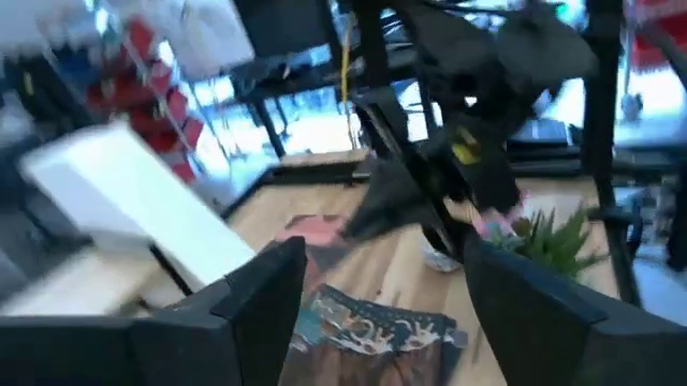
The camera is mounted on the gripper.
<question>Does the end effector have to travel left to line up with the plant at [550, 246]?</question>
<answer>no</answer>
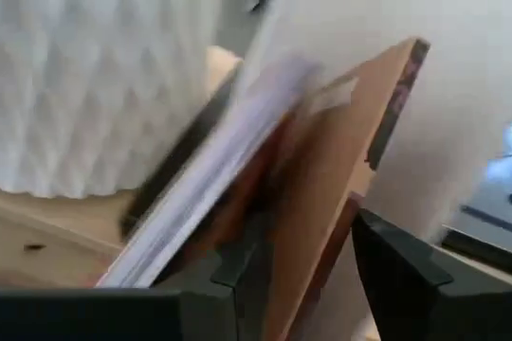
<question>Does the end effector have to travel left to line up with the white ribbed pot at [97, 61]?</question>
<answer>yes</answer>
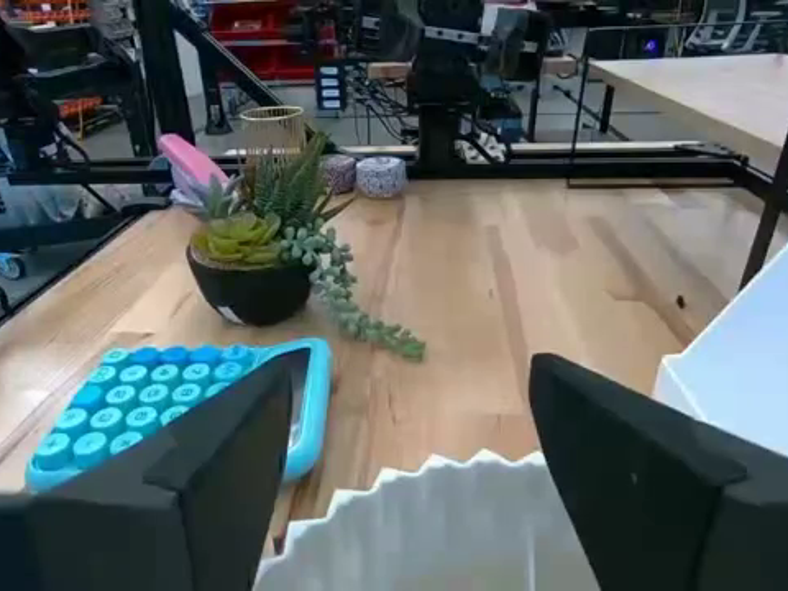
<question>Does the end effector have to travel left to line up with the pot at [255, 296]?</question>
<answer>yes</answer>
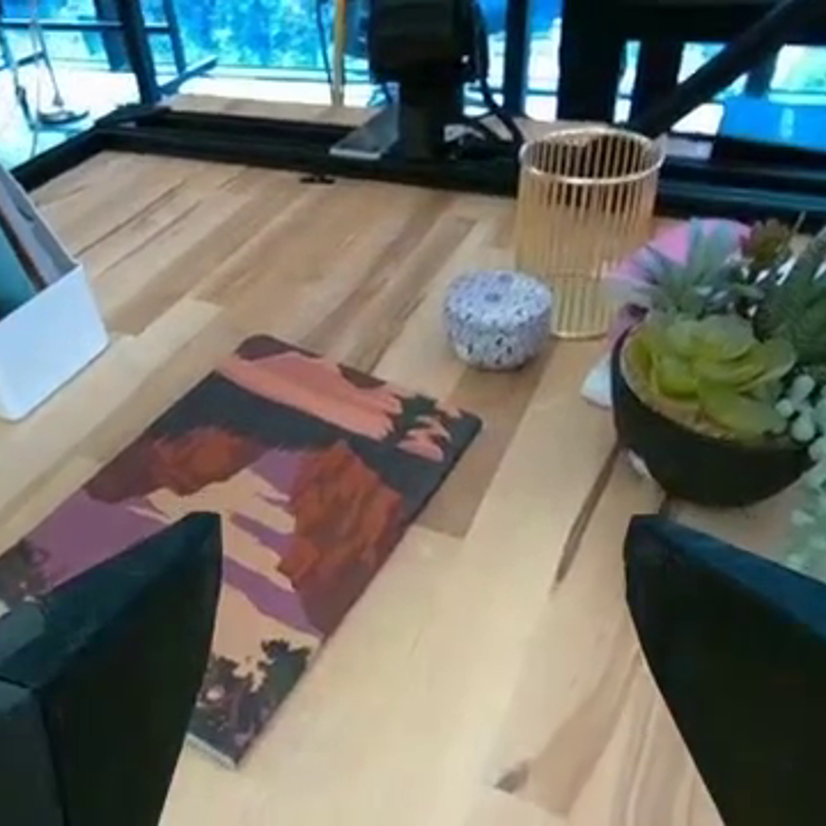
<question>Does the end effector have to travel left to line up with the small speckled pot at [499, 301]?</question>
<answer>no</answer>
